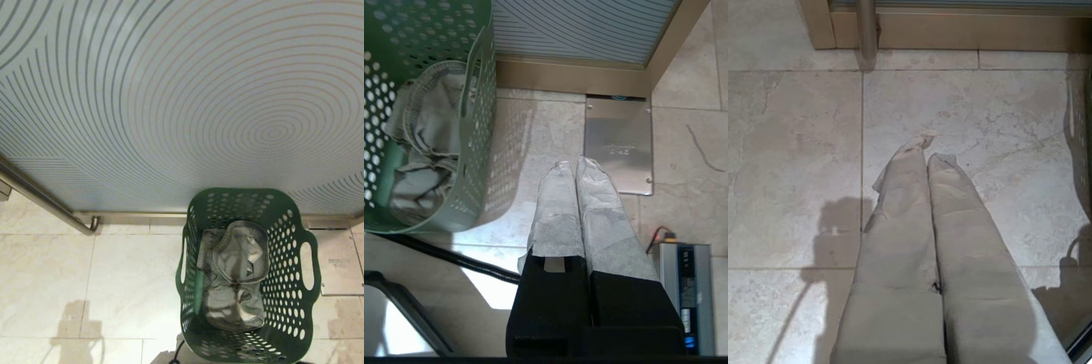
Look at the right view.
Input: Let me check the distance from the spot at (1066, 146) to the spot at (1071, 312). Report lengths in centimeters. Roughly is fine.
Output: 27 centimeters
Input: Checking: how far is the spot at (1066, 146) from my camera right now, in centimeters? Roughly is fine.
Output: 78 centimeters
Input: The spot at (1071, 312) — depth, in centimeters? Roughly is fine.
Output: 70 centimeters
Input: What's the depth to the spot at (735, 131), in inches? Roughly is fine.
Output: 30 inches
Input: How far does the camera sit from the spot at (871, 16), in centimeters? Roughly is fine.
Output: 65 centimeters
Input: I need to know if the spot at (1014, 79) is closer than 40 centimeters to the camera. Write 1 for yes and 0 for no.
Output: 0
